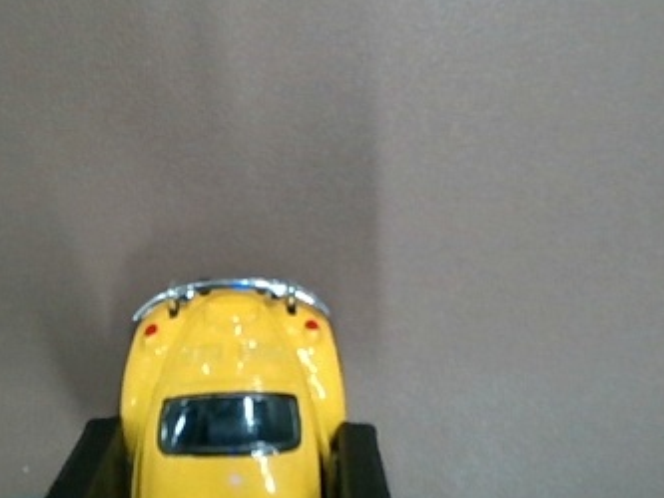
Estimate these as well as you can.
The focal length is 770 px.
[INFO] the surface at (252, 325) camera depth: 14.9 cm
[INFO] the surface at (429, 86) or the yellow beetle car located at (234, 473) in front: The yellow beetle car located at (234, 473)
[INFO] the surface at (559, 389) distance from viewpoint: 17.9 cm
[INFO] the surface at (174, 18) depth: 15.7 cm
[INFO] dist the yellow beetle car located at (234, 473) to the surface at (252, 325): 2.7 cm
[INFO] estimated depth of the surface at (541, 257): 17.3 cm
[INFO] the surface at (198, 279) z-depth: 16.7 cm
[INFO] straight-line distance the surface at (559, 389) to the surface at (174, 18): 11.7 cm
